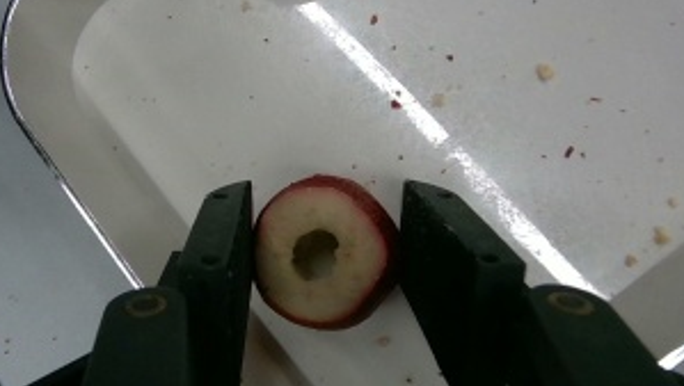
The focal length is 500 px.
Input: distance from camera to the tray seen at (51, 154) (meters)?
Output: It's about 0.108 meters away.
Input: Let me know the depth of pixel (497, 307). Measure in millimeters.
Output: 70 millimeters.
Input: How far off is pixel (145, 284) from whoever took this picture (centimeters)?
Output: Somewhere near 10.3 centimeters.
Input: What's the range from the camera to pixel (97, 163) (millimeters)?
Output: 119 millimeters or so.
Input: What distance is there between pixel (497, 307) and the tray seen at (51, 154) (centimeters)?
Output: It comes to 9.9 centimeters.
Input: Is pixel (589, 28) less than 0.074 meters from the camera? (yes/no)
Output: No
